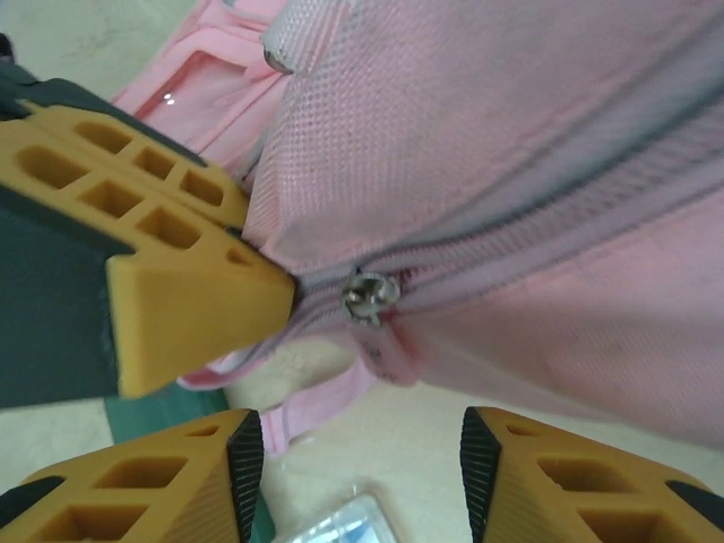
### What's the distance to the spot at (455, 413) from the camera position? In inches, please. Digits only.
9.1

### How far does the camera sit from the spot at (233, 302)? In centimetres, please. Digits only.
8.9

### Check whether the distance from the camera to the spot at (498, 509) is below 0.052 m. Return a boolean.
False

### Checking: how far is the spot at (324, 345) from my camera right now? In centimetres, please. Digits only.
26.6

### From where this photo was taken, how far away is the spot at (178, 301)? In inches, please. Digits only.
3.1

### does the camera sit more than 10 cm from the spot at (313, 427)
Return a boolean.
True

